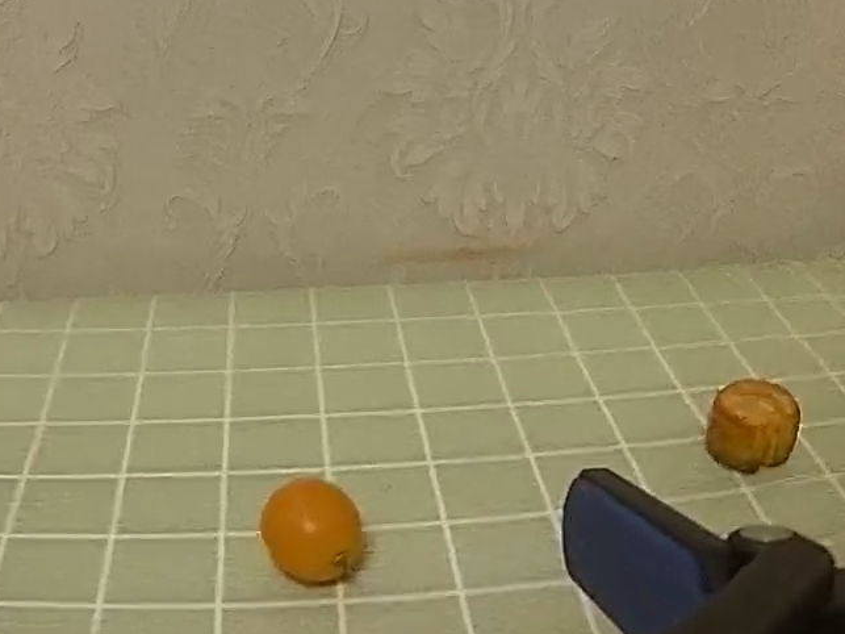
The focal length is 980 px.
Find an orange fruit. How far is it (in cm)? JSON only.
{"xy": [309, 518], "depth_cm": 29.1}
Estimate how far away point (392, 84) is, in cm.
47.3
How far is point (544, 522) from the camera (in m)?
0.319
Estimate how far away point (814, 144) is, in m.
0.486
